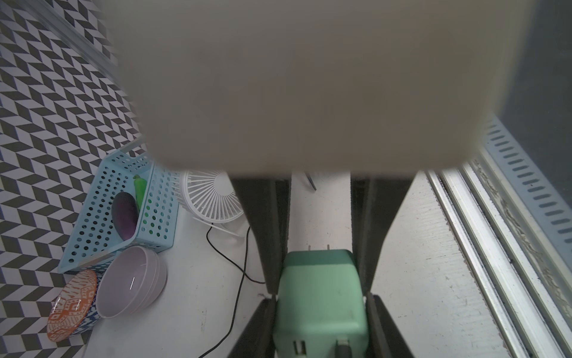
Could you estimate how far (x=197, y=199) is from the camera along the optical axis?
1.000 feet

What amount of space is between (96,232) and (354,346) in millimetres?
631

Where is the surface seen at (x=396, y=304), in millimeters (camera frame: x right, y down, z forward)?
(125, 140, 258)

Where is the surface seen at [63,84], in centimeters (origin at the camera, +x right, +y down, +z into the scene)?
(-58.3, -23.9, 49.4)

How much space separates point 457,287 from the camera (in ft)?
0.803

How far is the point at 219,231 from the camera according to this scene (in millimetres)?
401

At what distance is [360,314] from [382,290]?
23.0cm

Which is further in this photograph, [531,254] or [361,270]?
[531,254]

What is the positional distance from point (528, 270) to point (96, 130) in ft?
2.945

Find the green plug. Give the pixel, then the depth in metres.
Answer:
(321, 310), 0.075 metres

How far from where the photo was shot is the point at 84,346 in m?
0.403

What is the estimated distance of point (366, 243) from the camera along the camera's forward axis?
8.9 centimetres

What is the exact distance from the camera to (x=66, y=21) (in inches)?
19.98

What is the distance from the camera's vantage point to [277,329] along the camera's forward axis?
7.3cm

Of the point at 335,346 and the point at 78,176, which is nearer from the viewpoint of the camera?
the point at 335,346

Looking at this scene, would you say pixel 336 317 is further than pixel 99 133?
No

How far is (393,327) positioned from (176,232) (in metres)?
0.484

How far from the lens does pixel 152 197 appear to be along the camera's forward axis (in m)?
0.418
